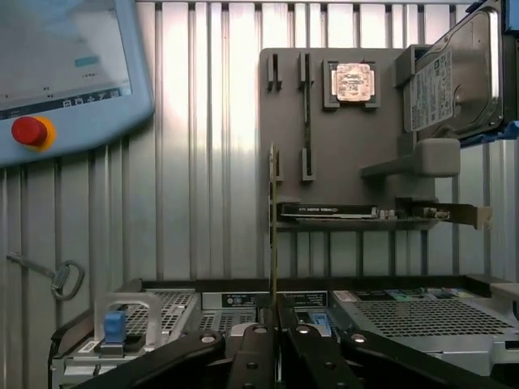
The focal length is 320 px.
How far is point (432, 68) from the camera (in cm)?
30.9
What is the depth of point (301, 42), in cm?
38.4
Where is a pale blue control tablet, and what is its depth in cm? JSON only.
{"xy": [76, 85], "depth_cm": 34.2}
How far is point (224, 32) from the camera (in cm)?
38.5
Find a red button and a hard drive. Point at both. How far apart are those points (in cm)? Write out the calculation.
Red button: at (29, 131), depth ≈ 31.6 cm
Hard drive: at (452, 95), depth ≈ 27.9 cm
Gap in the image plane ≈ 40.1 cm
Depth gap = 31.6 - 27.9 = 3.7 cm
Straight-line distance = √(gap in the image plane² + depth gap²) = √(40.1² + 3.7²) = 40.3 cm
